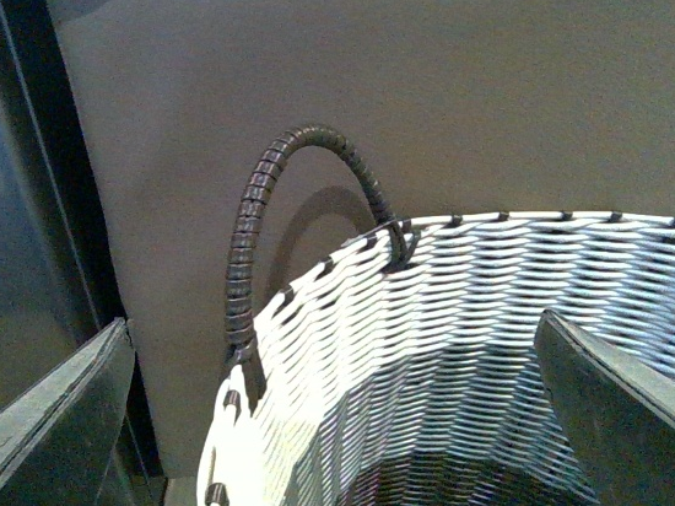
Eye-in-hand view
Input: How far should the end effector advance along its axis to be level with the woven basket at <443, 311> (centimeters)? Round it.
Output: 19 cm more.
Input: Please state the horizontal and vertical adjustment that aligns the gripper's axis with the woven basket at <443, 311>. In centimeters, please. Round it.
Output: Shift 11 cm to the right and 16 cm down.
